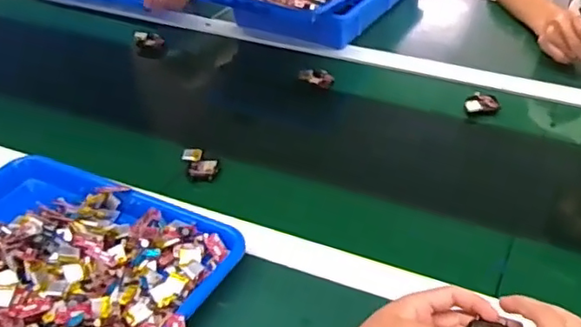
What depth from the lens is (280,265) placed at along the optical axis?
23.51 inches

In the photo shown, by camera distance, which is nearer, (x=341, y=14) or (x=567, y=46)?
(x=567, y=46)

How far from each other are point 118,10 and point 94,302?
2.625 feet

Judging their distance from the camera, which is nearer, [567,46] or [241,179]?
[241,179]

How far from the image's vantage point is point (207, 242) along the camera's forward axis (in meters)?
0.61

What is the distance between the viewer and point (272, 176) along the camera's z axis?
776 millimetres

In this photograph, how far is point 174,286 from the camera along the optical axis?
574 mm

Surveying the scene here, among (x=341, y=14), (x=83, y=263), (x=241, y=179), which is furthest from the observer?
(x=341, y=14)

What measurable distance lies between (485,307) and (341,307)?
0.18m

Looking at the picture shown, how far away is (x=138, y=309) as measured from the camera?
1.769ft

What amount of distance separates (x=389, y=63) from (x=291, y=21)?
6.94 inches

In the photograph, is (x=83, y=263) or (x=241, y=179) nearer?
(x=83, y=263)

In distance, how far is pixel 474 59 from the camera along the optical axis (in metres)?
0.96

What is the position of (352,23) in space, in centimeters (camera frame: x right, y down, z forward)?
(10.3, -22.5, 94.5)

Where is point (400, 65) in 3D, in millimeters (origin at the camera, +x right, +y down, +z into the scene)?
(187, -163, 969)

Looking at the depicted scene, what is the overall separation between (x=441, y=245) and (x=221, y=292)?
15.68 inches

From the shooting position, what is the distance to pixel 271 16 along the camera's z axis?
94.9cm

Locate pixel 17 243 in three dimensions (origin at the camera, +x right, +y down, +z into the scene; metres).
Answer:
(-0.248, 0.075, 0.573)

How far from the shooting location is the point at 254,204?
0.77 m

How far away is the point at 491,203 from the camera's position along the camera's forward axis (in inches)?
50.38

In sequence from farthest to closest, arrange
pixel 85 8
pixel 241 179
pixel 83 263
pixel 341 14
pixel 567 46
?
pixel 85 8
pixel 341 14
pixel 567 46
pixel 241 179
pixel 83 263

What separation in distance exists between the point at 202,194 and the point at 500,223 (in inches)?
31.80

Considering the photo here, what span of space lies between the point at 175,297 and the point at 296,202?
27.3cm
